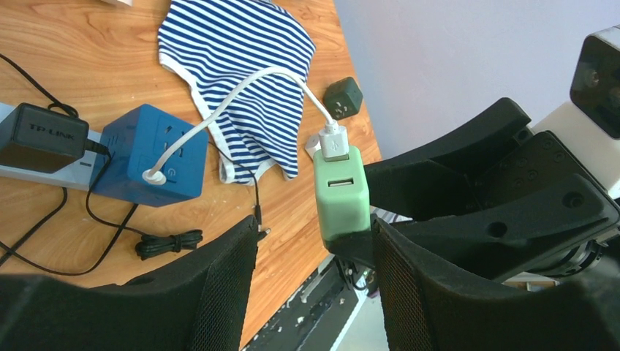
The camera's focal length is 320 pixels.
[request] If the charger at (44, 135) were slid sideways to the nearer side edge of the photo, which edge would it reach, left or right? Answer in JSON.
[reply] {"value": "left"}
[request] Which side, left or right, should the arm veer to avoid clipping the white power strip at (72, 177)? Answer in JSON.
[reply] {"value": "right"}
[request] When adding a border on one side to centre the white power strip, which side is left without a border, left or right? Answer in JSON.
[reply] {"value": "right"}
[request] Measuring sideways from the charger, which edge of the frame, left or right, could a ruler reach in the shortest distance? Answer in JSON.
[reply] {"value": "left"}
